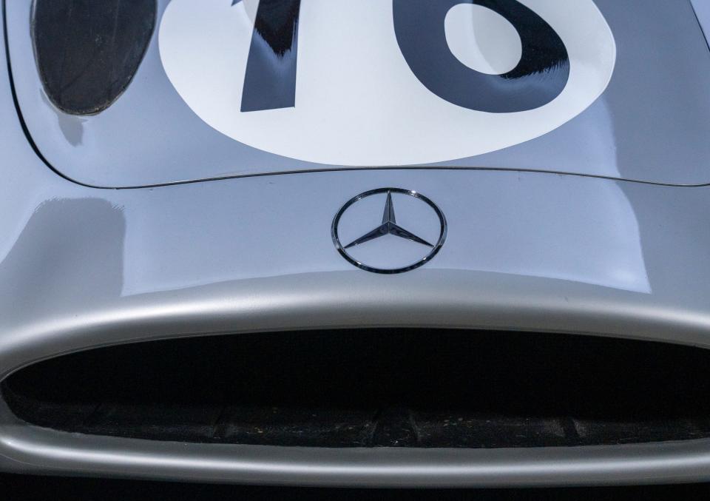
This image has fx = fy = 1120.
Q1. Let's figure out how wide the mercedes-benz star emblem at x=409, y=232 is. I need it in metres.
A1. 0.131 metres or so.

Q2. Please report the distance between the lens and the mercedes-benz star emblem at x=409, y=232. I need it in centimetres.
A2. It's roughly 128.9 centimetres from the lens.

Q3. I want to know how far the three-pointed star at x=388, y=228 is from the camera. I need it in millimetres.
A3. Somewhere near 1295 millimetres.

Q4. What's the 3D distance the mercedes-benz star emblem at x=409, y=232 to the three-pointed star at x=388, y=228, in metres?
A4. I'd say 0.025 metres.

